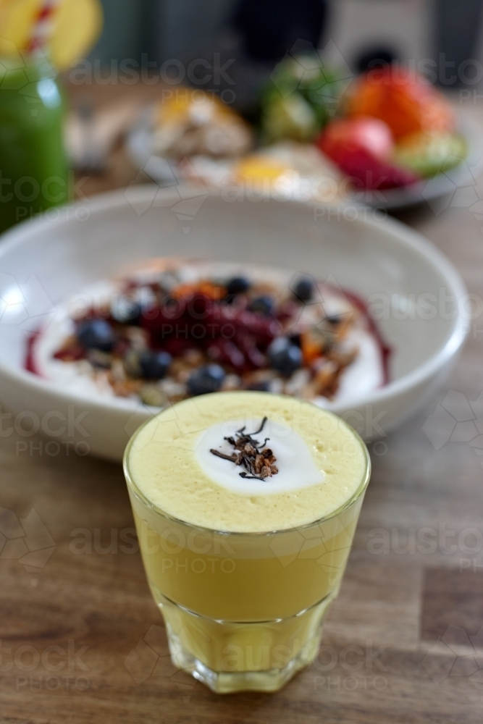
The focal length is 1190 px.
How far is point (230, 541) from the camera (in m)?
0.39
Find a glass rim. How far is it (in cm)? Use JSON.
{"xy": [250, 533], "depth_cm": 38.8}
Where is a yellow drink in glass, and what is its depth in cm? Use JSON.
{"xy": [244, 533], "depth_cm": 38.9}
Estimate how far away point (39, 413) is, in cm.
53.1
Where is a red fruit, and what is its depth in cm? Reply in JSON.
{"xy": [400, 101], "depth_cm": 99.0}
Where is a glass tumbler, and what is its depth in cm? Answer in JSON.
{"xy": [243, 589], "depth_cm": 41.2}
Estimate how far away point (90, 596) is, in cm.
48.5
